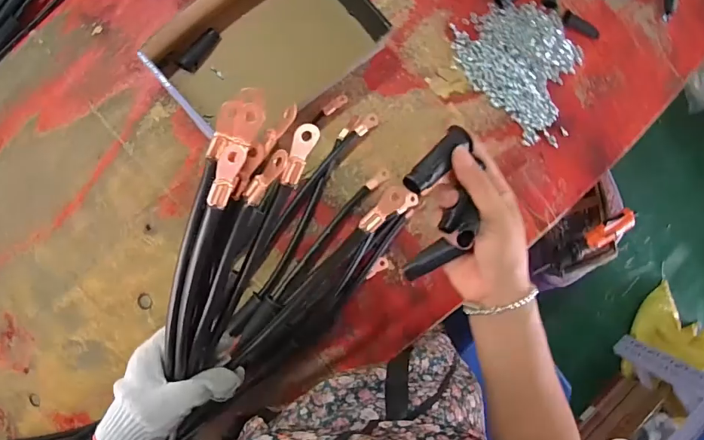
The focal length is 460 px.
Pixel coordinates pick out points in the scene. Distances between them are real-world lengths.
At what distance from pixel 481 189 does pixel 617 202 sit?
32.11 inches

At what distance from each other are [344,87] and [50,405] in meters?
0.584

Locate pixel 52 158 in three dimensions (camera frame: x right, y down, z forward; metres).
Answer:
(-0.374, -0.092, 0.499)

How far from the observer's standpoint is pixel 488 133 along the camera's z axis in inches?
22.67

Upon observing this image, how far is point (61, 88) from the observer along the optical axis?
49.8 cm

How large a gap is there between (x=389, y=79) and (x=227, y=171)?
1.214 ft

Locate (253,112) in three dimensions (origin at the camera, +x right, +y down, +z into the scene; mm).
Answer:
(-51, -59, 242)

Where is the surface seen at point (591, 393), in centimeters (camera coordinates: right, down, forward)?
(110.8, 69.5, 175.7)

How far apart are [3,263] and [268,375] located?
39.6 centimetres

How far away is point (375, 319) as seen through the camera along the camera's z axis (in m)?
0.561

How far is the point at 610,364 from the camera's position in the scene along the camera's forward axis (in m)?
1.590

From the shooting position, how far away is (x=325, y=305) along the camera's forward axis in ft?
1.748

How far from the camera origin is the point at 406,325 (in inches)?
22.45

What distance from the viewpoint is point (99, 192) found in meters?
0.510

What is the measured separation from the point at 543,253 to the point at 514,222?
60.6cm

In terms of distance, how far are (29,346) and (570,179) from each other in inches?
30.76

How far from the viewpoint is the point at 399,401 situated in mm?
418

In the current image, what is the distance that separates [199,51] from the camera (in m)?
0.511
